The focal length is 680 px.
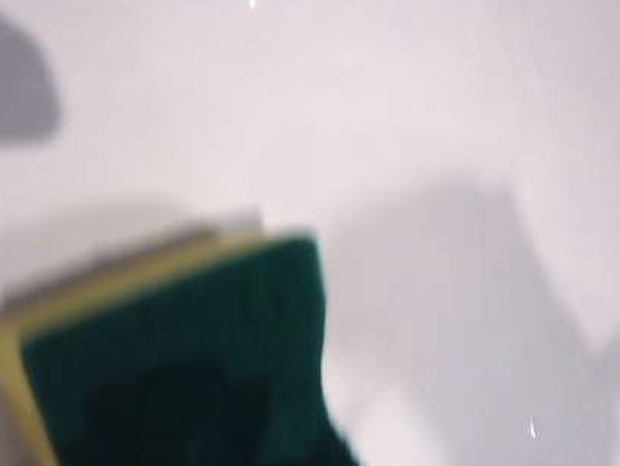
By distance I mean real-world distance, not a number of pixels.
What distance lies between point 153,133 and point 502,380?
0.157 m

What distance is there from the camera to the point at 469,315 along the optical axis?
24.0 cm

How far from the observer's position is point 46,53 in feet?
0.497

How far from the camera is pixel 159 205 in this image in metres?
0.165

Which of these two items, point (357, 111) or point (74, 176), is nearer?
point (74, 176)

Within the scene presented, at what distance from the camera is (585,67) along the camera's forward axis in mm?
325

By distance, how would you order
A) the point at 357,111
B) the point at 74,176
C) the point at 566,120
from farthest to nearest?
1. the point at 566,120
2. the point at 357,111
3. the point at 74,176

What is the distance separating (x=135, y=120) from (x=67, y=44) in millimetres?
21

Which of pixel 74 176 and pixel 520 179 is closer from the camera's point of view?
pixel 74 176

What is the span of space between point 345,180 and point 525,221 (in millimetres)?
101

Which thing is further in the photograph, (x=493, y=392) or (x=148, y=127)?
(x=493, y=392)

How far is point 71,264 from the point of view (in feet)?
0.492

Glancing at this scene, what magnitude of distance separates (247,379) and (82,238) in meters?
0.047

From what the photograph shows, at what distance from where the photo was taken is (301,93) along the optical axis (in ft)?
0.652

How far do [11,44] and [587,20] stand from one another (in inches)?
10.94

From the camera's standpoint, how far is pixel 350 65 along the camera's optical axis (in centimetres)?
21.4

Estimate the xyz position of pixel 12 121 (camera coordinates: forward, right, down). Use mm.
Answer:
(145, -60, -23)

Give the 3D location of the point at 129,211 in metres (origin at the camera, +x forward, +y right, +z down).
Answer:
(0.160, -0.041, -0.005)

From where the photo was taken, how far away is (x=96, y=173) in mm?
156

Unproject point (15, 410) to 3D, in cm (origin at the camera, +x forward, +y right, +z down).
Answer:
(14.0, -5.8, 3.5)

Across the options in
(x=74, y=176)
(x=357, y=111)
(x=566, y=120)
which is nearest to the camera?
(x=74, y=176)

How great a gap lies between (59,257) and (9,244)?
1.0 centimetres

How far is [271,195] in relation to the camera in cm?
18.7
